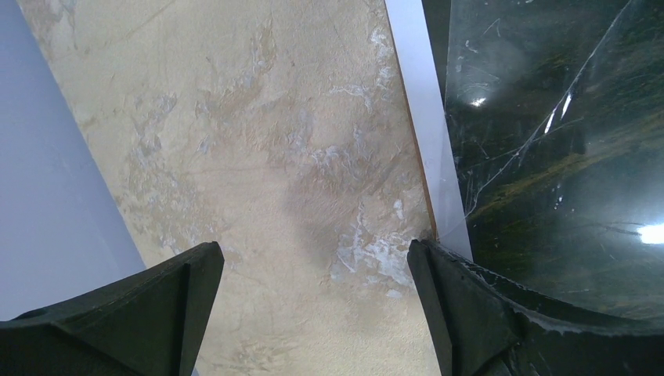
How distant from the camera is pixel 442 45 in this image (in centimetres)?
12.1

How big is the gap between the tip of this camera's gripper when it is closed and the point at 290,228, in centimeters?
4.4

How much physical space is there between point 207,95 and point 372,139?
101 millimetres

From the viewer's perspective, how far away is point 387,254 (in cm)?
16.2

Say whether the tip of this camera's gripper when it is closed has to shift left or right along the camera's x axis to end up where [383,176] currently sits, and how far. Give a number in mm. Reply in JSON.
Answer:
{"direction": "right", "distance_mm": 28}

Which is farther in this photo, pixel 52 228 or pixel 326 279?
pixel 52 228

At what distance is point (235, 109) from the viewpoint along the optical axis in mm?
179

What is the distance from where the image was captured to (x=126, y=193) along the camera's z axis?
0.850 feet

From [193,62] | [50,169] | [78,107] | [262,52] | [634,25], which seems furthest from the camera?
[50,169]

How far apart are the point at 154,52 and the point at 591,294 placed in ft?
0.805

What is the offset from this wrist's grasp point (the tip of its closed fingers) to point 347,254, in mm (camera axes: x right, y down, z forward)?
(13, 7, 26)

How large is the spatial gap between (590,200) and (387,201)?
0.075 metres

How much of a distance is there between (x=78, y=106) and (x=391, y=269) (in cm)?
26.3

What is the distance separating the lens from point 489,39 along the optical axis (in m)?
0.114

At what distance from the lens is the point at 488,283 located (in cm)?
9.2

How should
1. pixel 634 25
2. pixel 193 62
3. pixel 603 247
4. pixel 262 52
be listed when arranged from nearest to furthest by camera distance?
pixel 634 25 → pixel 603 247 → pixel 262 52 → pixel 193 62

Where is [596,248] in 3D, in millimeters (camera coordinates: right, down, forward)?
(92, 20, 118)

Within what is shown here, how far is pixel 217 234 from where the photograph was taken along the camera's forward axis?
0.220 meters

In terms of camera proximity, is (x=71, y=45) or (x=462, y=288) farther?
(x=71, y=45)

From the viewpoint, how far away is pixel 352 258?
0.173m

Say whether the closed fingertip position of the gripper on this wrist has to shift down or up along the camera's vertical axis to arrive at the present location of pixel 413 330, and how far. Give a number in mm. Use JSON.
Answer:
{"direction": "down", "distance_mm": 45}

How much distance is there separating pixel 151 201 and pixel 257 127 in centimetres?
12.5

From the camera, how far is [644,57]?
97 millimetres

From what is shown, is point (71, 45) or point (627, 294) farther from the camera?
point (71, 45)

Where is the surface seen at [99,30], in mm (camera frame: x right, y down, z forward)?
(-153, -104, 214)

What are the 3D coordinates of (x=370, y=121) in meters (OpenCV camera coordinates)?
(0.015, -0.030, 0.145)

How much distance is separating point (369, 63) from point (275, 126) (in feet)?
0.194
